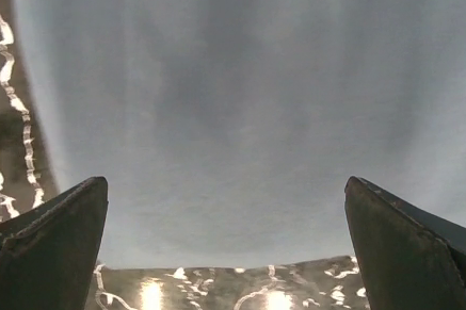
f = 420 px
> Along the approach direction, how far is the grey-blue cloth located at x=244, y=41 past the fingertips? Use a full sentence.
The grey-blue cloth located at x=244, y=41 lies ahead of the gripper tips, along the gripper axis, by 0.056 meters.
